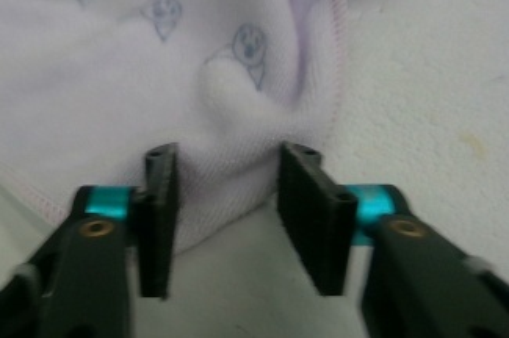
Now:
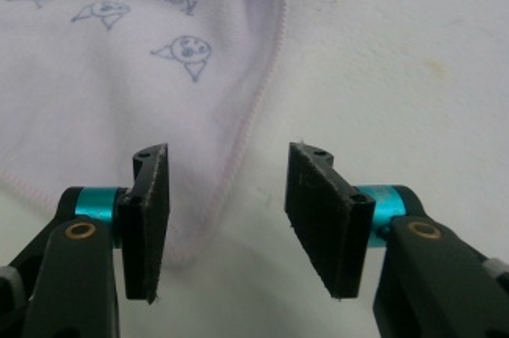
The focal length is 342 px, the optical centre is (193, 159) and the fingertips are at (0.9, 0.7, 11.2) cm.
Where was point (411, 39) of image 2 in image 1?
[440, 103]
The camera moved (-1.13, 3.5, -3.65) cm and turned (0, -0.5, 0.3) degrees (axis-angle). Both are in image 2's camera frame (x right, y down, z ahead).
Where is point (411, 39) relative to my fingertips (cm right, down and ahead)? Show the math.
Match in image 1: (440, 103)
Lens distortion: small
Corrected for the turn = (440, 103) rotated by (0, 0.5, -0.3) degrees = (444, 101)
Shift in y = 101 - 39 = 62 px
Pixels from centre = 101 - 159 = -58 px
Depth = (focal length * move down - pixels from centre * move ahead) / shift = (342 * 3.5 - (-58) * (-3.65)) / 62 = (1197 - 211.7) / 62 = 985.3 / 62 = 15.9 cm
Right of the camera = (x - centre x) * depth / focal length = (411 - 193) * 15.9 / 342 = 10.1 cm
Down from the camera = (y - centre y) * depth / focal length = (39 - 159) * 15.9 / 342 = -5.6 cm
Offset = (right, down, depth) - fingertips = (10.1, -5.6, 15.9) - (0.9, 0.7, 11.2) = (9.2, -6.3, 4.7) cm
Would the fingertips close on that exact spot? no
